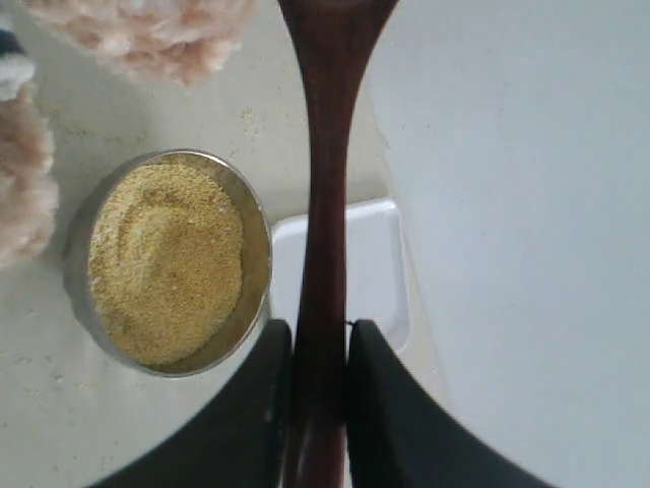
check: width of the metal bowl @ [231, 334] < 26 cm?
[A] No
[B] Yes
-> B
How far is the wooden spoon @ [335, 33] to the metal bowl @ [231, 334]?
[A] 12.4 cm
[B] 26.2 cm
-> B
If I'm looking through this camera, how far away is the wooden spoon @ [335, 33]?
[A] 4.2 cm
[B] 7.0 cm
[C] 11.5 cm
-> C
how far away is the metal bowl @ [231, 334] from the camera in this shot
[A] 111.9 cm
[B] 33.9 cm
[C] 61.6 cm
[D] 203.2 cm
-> B
